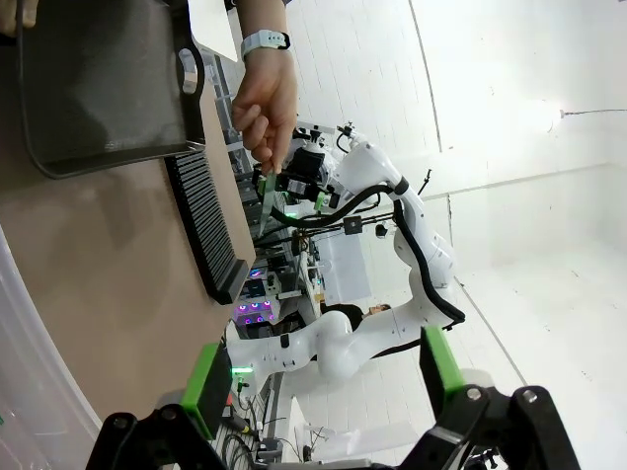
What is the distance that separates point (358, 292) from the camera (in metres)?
2.74

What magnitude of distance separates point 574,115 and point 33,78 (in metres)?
5.27

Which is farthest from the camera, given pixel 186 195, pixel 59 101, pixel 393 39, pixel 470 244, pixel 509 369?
pixel 470 244

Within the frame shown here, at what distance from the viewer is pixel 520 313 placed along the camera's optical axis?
3564 millimetres

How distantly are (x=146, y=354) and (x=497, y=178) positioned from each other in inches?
180.64

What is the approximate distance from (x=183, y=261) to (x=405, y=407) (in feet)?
9.99

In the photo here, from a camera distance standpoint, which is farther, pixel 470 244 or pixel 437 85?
pixel 470 244

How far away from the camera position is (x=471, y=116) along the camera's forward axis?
3.87 meters

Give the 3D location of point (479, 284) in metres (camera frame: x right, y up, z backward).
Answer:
(2.203, -0.655, -4.380)

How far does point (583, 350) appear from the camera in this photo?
2.69m

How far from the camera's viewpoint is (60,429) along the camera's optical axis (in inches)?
8.20

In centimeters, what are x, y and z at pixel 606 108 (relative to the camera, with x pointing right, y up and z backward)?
(408.1, 179.1, -355.1)

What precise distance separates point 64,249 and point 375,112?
13.214 feet

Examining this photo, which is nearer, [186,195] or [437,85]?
[186,195]

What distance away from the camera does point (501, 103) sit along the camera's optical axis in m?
3.76

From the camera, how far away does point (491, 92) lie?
12.232ft

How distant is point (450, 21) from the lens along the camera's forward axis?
3445 mm
